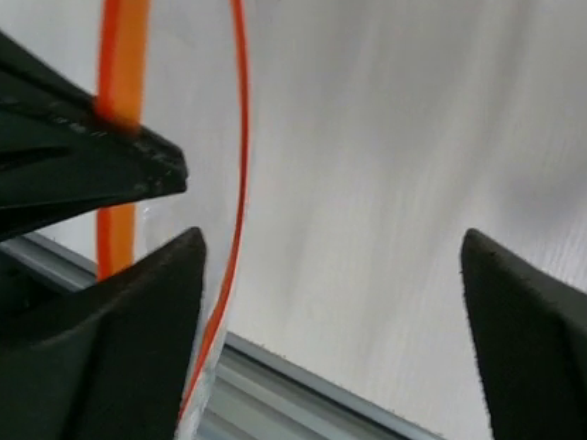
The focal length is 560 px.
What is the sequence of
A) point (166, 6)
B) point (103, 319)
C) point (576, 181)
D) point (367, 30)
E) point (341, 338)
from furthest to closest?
point (166, 6)
point (341, 338)
point (367, 30)
point (576, 181)
point (103, 319)

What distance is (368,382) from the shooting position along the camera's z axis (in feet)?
1.171

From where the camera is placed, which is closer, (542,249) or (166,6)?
(542,249)

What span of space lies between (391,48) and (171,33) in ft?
0.598

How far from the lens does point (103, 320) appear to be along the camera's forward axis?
9.5cm

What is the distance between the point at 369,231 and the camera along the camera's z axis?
34.3 centimetres

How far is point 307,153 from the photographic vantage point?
1.187ft

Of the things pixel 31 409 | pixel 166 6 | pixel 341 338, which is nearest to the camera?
pixel 31 409

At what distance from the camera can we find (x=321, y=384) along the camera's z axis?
1.239ft

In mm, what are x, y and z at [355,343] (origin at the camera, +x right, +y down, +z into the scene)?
(40, 78, 359)

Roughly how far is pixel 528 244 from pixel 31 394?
10.76 inches

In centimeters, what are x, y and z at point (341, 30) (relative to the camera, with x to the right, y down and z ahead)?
(2.9, -12.1, 33.7)

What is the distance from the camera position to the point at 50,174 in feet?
0.553

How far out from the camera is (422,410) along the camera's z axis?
1.107ft

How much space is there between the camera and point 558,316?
0.298ft

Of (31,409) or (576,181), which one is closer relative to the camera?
(31,409)

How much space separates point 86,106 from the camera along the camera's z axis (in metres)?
0.159

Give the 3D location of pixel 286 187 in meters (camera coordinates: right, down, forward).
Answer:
(-0.006, -0.025, 0.375)

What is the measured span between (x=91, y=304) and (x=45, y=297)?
1.577ft

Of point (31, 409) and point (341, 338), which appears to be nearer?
point (31, 409)

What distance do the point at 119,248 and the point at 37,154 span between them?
1.64 inches

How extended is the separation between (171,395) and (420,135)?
239 mm

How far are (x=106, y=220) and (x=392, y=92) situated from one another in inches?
7.90
